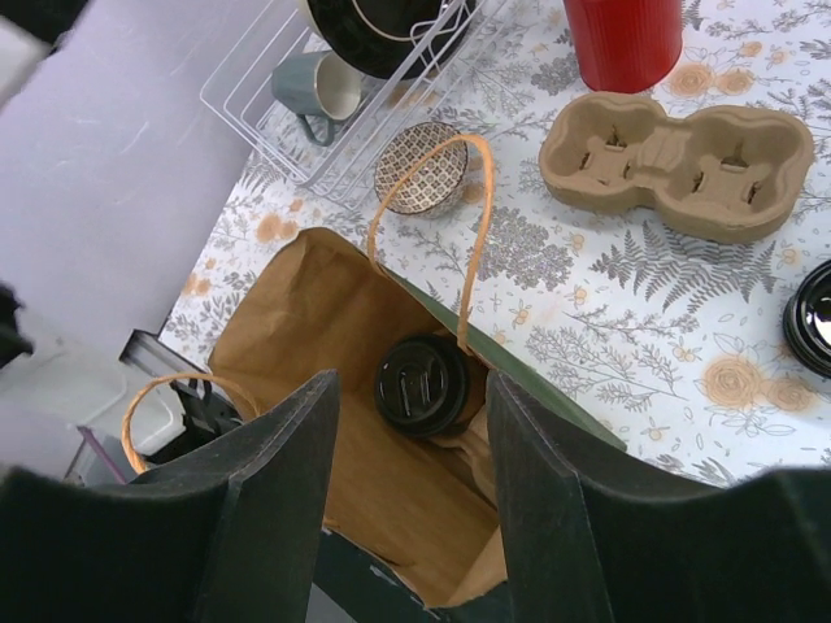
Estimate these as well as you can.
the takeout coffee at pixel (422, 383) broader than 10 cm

No.

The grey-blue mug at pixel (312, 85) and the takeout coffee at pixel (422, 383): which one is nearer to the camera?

The takeout coffee, I think.

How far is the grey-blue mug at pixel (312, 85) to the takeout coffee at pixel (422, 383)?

Just about 431 mm.

